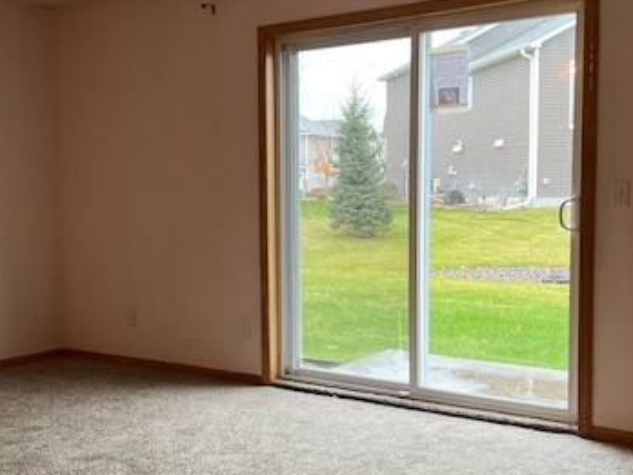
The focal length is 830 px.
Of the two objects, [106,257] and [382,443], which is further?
[106,257]

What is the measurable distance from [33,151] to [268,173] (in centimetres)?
190

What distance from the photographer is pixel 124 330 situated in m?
5.58

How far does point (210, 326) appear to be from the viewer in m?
5.17

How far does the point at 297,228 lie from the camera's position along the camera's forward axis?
4.97 metres

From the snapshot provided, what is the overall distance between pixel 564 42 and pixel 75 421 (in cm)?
303

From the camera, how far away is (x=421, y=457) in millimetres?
3554

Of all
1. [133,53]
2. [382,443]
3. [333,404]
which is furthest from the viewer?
[133,53]

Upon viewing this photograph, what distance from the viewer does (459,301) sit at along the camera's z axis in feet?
14.5

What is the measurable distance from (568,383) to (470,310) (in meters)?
0.62

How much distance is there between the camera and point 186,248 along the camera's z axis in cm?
526

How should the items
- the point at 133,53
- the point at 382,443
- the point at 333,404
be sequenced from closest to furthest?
1. the point at 382,443
2. the point at 333,404
3. the point at 133,53

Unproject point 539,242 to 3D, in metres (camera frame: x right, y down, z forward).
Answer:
(1.09, 0.03, 4.11)

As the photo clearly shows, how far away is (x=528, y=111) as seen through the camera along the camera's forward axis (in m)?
4.12

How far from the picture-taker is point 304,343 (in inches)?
196

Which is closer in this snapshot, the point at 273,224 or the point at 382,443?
the point at 382,443

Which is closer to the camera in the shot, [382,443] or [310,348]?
[382,443]

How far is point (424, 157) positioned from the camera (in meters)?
4.44

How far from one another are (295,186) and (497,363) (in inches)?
61.8

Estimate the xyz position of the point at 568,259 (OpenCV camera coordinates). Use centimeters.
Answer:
(121, 11, 403)

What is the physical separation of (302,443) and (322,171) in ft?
5.70

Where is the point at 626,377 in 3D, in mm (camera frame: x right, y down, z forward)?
(1407, 638, 3803)

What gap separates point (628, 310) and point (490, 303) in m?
0.73
